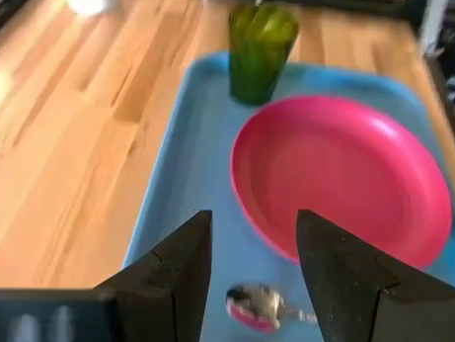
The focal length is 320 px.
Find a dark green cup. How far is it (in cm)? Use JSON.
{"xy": [263, 25], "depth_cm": 41.6}
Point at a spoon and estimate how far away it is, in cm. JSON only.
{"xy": [259, 308], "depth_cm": 29.4}
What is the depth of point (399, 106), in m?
0.495
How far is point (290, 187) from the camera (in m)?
0.388
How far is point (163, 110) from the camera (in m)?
0.450
